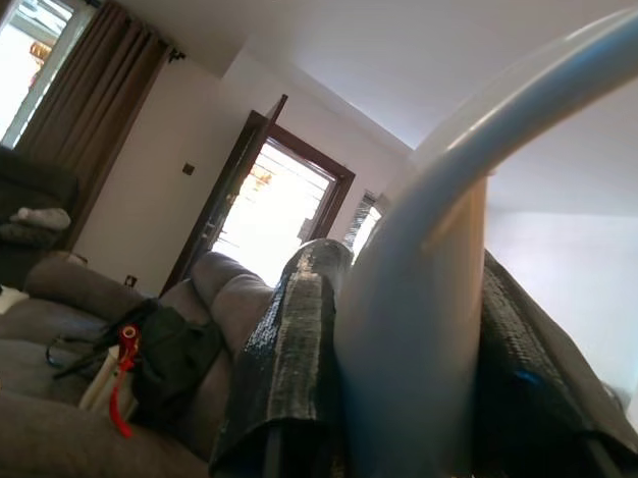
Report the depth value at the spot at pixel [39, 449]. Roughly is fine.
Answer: Approximately 31 in.
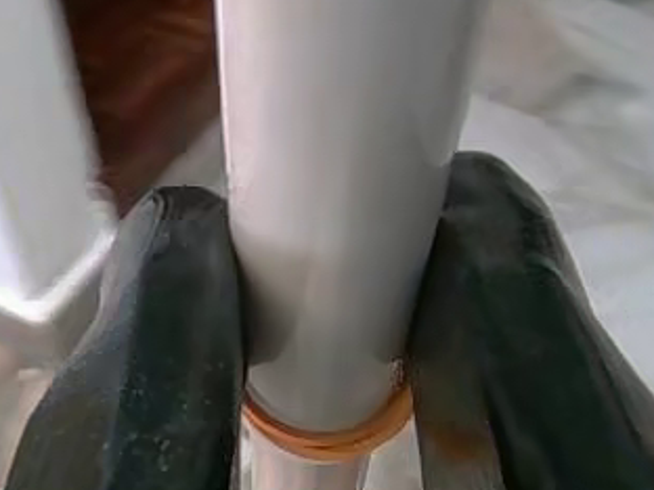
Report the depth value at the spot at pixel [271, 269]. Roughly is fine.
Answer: Approximately 3 in.
